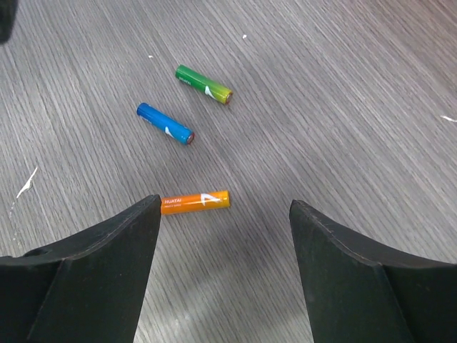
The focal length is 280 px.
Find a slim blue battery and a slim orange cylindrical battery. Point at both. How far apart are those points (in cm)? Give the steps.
Slim blue battery: pixel (165, 123), depth ~ 18.3 cm
Slim orange cylindrical battery: pixel (195, 201), depth ~ 16.7 cm
Offset across the image ~ 5.4 cm
Depth offset = 18.3 - 16.7 = 1.6 cm
Straight-line distance = sqrt(offset across the image**2 + depth offset**2) = sqrt(5.4**2 + 1.6**2) = 5.6 cm
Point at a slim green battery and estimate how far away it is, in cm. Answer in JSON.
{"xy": [204, 83], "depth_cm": 19.0}
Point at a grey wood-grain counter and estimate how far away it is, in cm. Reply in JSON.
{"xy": [343, 107], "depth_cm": 18.8}
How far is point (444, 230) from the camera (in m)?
0.162
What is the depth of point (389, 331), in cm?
6.3
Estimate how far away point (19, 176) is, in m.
0.191
